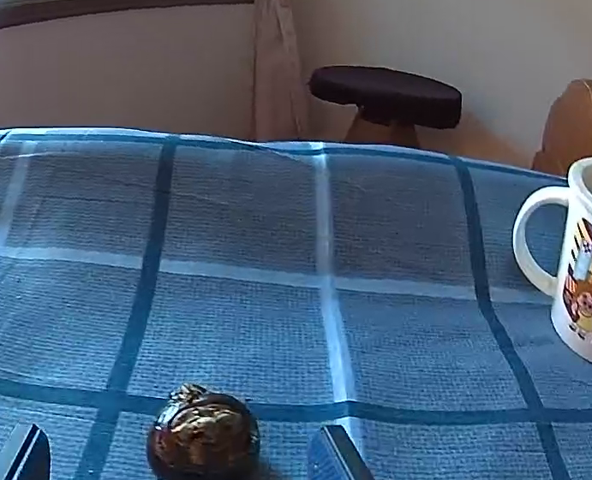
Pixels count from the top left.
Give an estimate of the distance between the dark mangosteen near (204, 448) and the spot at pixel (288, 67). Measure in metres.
It comes to 2.28 m.

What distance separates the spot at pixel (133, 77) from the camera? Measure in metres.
Roughly 1.69 m from the viewpoint.

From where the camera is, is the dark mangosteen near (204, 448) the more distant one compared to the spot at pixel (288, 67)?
Nope.

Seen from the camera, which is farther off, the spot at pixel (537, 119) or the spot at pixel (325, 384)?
The spot at pixel (537, 119), it's more distant.

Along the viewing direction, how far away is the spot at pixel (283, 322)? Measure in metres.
Its depth is about 0.28 m.

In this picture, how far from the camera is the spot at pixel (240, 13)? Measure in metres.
Looks like 2.15 m.

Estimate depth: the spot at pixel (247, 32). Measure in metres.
Estimated at 2.23 m.

